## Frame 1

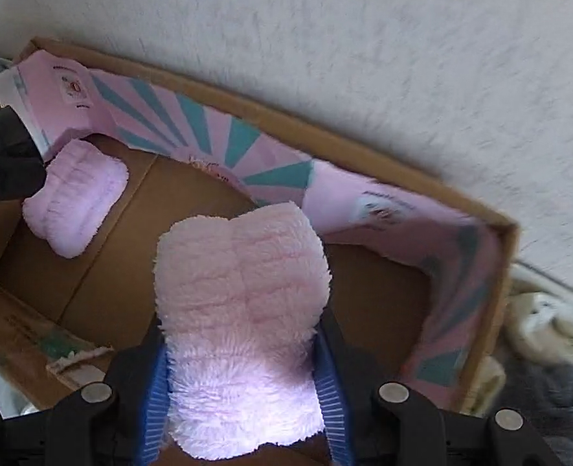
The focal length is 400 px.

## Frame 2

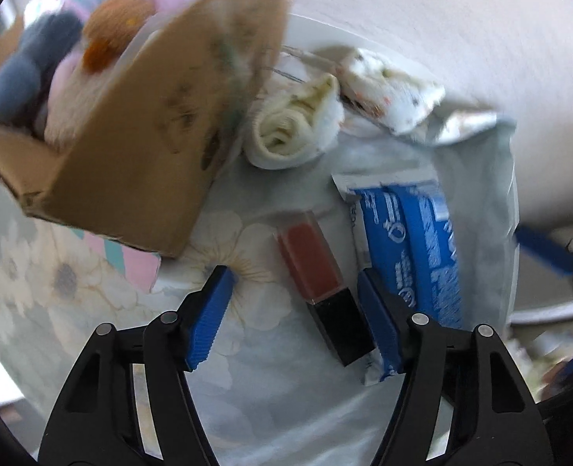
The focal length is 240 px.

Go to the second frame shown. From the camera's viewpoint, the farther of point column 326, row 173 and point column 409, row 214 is point column 326, row 173.
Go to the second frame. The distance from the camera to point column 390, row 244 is 13.0 centimeters.
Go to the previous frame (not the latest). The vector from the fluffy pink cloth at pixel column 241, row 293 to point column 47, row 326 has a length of 18.8 centimeters.
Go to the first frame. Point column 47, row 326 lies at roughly 22.0 centimeters from the camera.
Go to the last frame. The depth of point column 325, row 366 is 13.7 centimeters.
